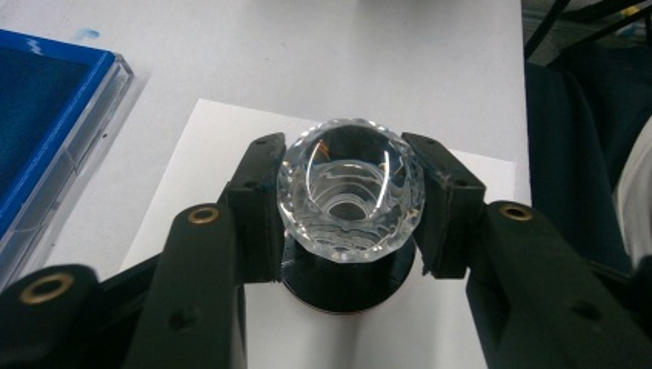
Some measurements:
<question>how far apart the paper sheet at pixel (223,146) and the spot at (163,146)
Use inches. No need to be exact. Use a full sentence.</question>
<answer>Measured point to point, the paper sheet at pixel (223,146) and the spot at (163,146) are 1 inch apart.</answer>
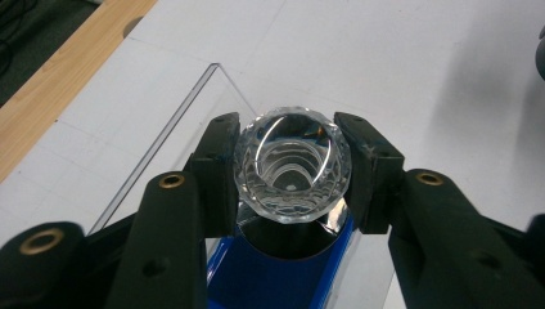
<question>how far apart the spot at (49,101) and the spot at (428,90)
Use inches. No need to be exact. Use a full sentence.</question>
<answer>Measured point to point, the spot at (49,101) and the spot at (428,90) are 16 inches apart.</answer>
